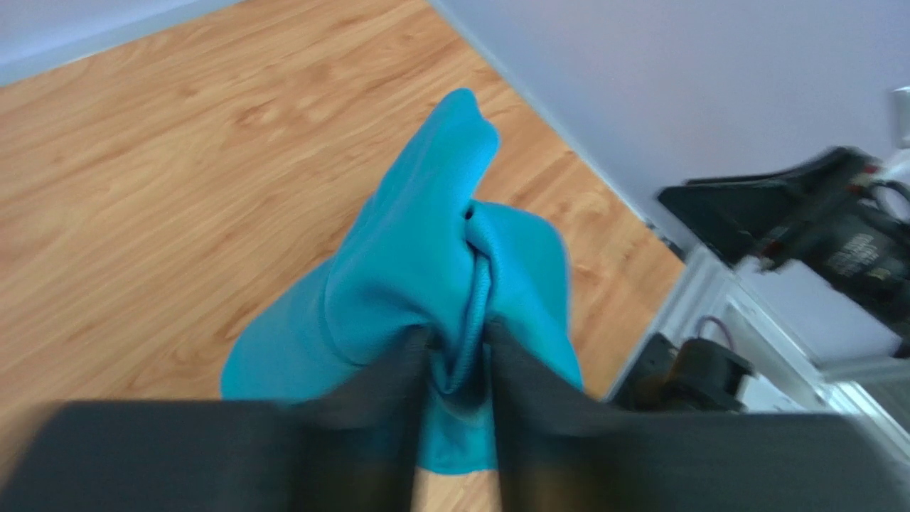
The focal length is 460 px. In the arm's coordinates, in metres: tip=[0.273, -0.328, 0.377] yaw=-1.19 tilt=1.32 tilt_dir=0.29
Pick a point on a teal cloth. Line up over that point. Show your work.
Teal cloth: pixel (446, 262)
Going straight down, the gripper lands at: (459, 319)
Gap right in the picture ≈ -0.012 m
Gap up in the picture ≈ 0.008 m
Picture right, in the arm's axes = (cos(yaw), sin(yaw)) = (cos(-1.19), sin(-1.19)) = (0.372, -0.928)
Picture up, in the arm's axes = (-sin(yaw), cos(yaw)) = (0.928, 0.372)
Move = gap right × picture right + gap up × picture up = -0.012 × (0.372, -0.928) + 0.008 × (0.928, 0.372) = (0.003, 0.014) m
Goal = tip + move = (0.273, -0.328) + (0.003, 0.014) = (0.276, -0.314) m
Length of the move = √(0.003² + 0.014²) = 0.014 m
Lined up before moving (within 0.02 m)? 0.014 < 0.02, so yes
